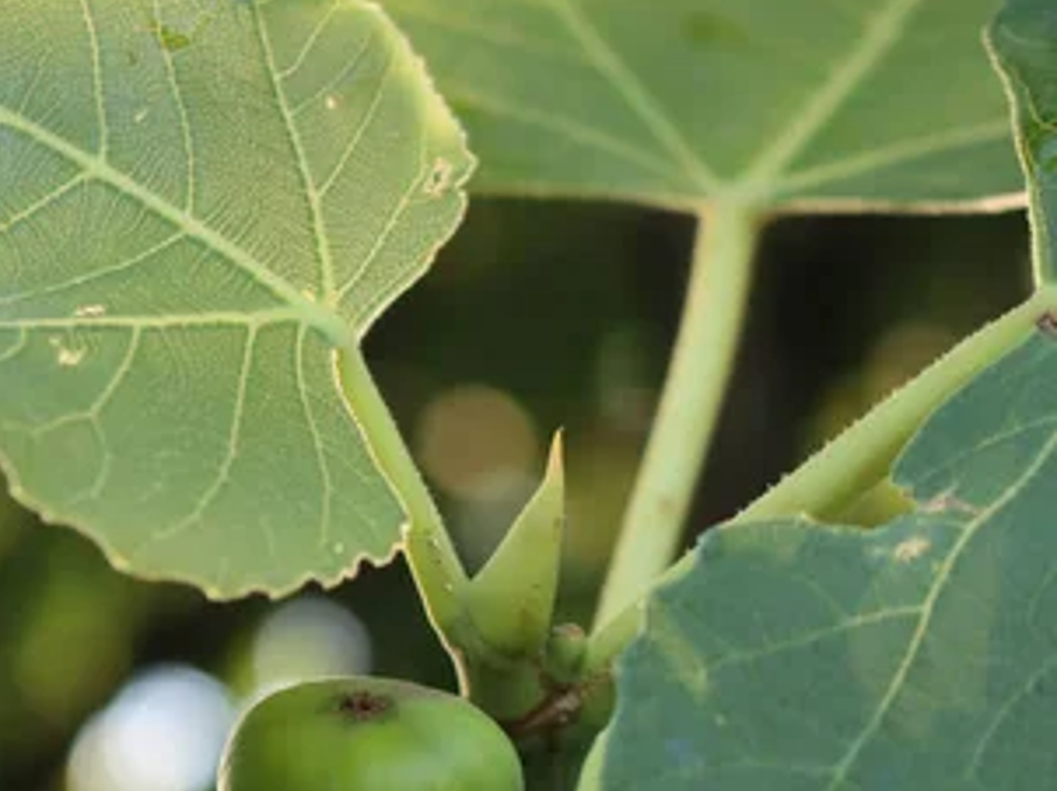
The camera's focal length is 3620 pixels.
Looking through the camera, the fig stem located at 687,404 is about 372 millimetres away.
The camera sees the spot at 705,180 at a depth of 418 millimetres.
From the look of it, the spot at 876,656 is 301 millimetres from the camera.
